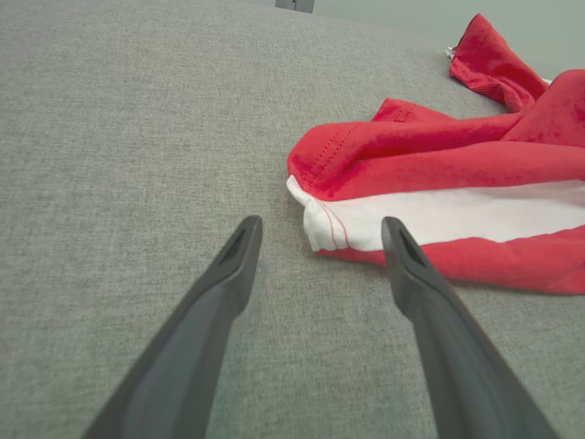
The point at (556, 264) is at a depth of 12.4 centimeters.
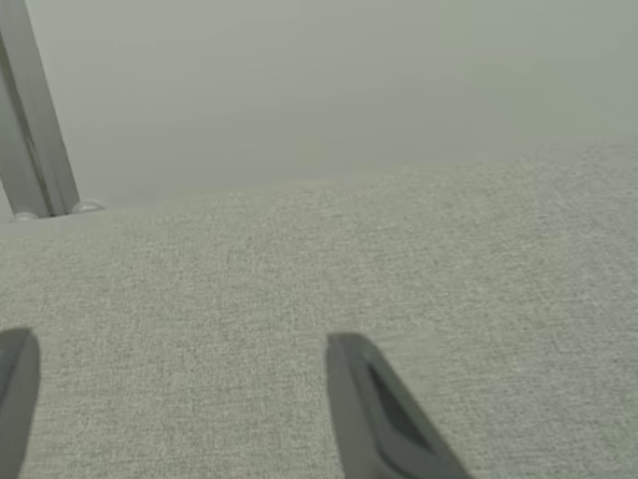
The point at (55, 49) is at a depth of 65.1 centimeters.
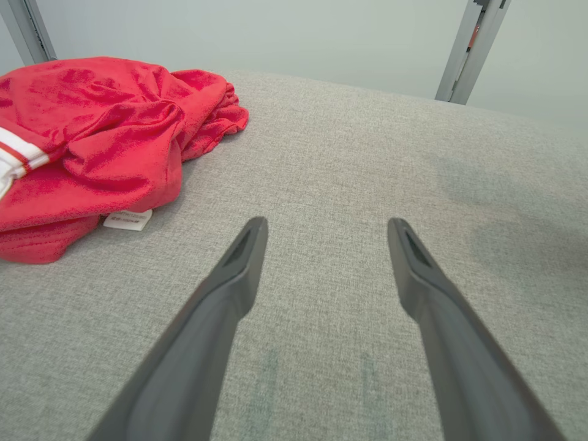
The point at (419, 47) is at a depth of 59.3 centimeters.
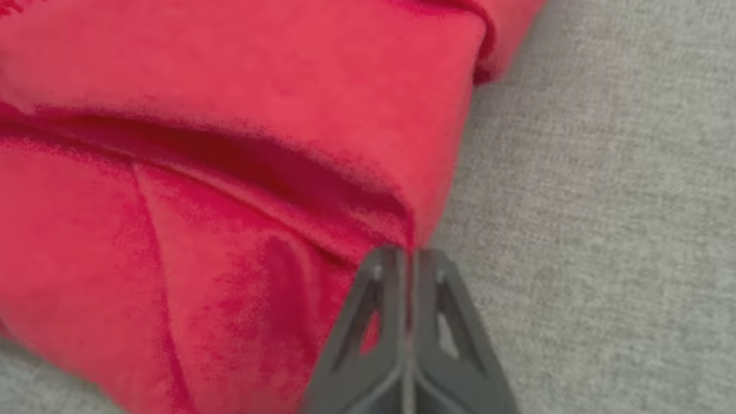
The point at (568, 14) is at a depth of 17.0 centimeters.
